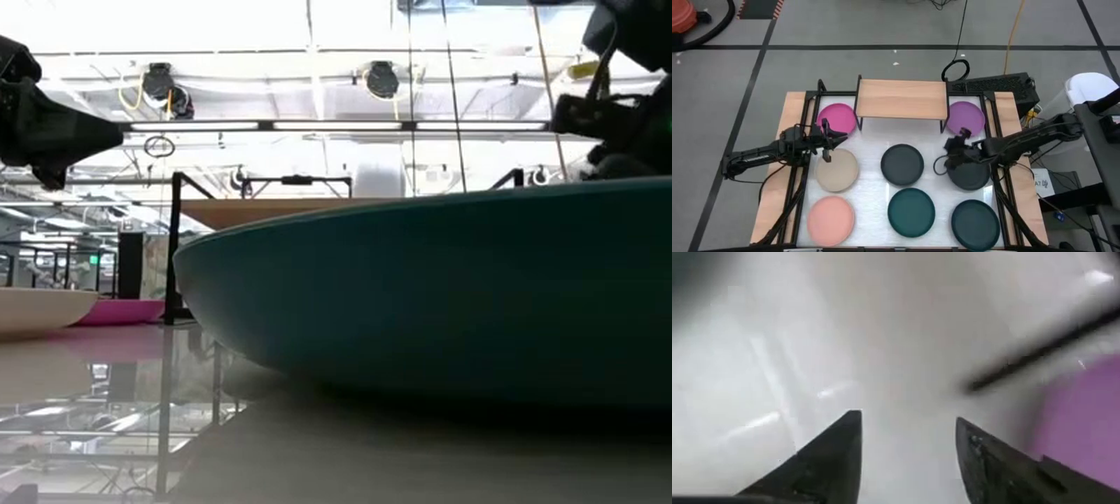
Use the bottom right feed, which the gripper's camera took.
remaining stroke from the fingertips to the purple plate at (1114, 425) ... 0.11 metres
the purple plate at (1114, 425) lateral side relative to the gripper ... Right
